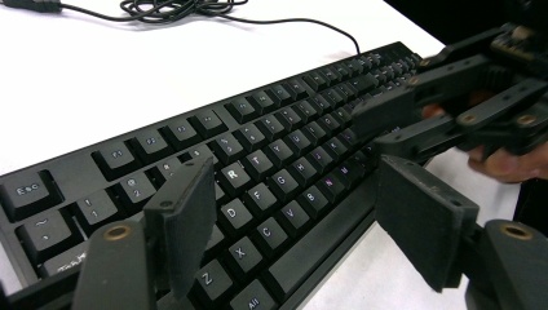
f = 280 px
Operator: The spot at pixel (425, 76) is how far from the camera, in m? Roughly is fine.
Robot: 0.18m
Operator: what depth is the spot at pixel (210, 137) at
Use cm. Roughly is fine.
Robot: 17cm
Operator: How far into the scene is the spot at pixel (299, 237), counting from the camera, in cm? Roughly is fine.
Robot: 16cm
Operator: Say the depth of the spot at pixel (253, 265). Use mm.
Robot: 136mm
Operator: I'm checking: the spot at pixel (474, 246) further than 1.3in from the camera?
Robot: yes
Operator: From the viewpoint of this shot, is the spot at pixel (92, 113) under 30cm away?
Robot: yes
